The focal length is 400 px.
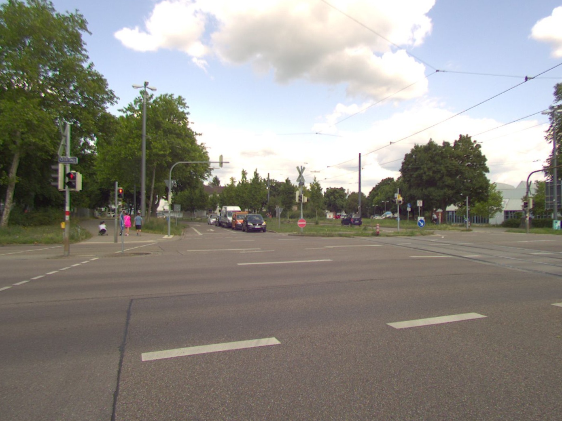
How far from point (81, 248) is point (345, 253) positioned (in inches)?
477

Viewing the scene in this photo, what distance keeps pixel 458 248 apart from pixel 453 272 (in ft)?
30.3

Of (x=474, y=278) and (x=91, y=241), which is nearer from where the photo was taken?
(x=474, y=278)

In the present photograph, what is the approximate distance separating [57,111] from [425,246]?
22438 millimetres

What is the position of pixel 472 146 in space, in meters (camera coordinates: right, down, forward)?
(27.53, -9.05, 57.93)

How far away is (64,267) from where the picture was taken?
11.0 meters

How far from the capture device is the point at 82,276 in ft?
30.6

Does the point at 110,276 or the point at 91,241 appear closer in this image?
the point at 110,276

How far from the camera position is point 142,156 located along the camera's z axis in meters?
36.4

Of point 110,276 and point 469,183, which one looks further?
point 469,183

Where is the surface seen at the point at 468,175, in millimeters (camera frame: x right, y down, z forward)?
(25409, -4663, 54624)

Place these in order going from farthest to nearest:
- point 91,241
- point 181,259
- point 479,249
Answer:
point 91,241
point 479,249
point 181,259

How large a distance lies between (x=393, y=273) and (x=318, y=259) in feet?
12.0

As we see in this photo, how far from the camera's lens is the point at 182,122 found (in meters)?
39.7

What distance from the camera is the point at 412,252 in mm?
15730

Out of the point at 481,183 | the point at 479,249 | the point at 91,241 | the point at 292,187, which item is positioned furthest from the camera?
the point at 292,187

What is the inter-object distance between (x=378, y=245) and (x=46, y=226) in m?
26.8

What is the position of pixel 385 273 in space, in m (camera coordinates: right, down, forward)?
(2.49, 1.45, 9.64)

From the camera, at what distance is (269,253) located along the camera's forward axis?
1493cm

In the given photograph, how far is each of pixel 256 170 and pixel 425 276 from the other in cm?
4068

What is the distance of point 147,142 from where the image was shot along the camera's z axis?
36616 mm

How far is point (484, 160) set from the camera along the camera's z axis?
188ft

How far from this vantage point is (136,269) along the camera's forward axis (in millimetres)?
10441
